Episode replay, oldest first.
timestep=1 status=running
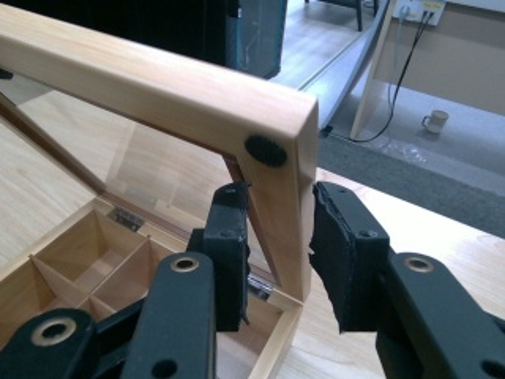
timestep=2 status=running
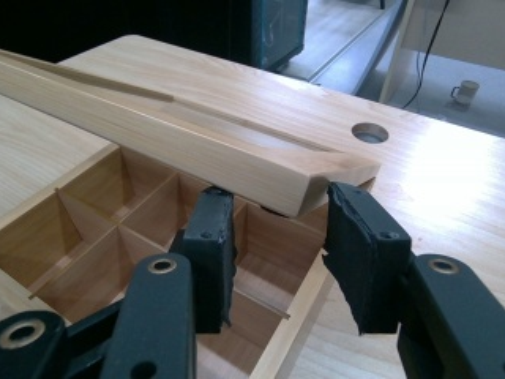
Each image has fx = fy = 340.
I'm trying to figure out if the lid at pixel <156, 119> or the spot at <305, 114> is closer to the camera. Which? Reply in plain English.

The lid at pixel <156, 119> is closer to the camera.

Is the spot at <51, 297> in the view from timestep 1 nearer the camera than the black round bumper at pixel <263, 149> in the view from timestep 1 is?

no

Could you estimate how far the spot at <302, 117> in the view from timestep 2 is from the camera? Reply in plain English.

I'd say 49.1 centimeters.

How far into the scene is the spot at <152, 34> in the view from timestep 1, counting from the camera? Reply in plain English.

The spot at <152, 34> in the view from timestep 1 sits about 151.2 centimeters away.

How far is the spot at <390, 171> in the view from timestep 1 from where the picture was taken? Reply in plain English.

The depth is 157.8 centimeters.

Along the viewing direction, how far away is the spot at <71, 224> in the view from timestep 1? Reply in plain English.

Maybe 31.8 centimeters.

